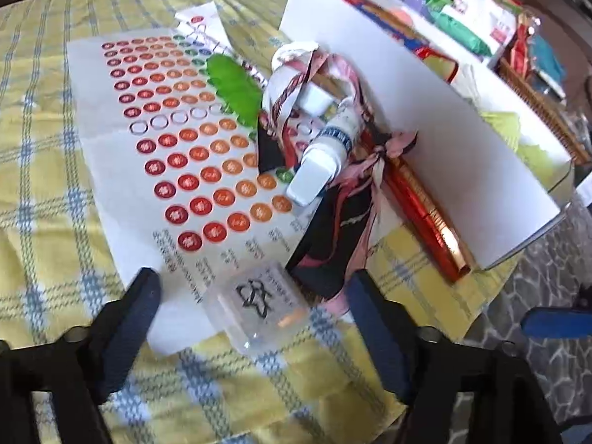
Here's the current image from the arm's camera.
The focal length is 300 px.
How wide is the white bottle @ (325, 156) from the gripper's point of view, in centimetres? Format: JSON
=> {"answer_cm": 2.2}
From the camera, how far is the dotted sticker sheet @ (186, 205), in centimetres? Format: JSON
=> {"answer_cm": 14.4}
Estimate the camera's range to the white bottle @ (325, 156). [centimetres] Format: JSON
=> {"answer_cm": 15.5}
